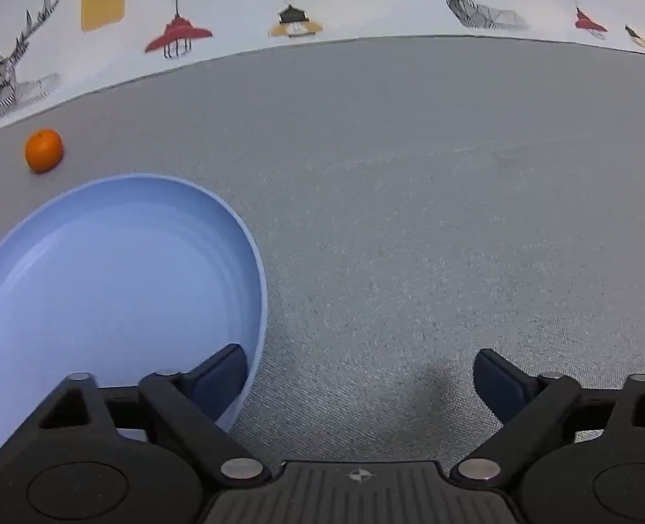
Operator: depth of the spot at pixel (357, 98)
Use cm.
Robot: 30.2cm
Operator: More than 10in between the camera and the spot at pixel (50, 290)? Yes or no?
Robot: no
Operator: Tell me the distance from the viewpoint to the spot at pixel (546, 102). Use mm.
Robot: 305mm
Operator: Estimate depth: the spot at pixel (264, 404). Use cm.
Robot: 15.6cm
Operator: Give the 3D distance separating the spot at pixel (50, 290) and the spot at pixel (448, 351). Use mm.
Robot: 211mm
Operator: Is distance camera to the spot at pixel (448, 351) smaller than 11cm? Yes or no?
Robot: no
